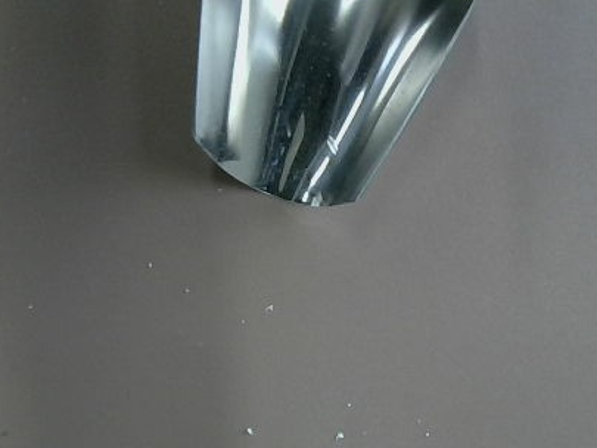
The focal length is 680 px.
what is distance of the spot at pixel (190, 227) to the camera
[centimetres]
Maybe 29.2 centimetres.
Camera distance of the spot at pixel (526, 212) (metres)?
Somewhere near 0.279 metres.
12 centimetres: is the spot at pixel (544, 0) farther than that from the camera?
Yep.
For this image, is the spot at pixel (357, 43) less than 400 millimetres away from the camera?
Yep.
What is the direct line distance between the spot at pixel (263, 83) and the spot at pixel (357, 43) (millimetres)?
They're about 38 millimetres apart.
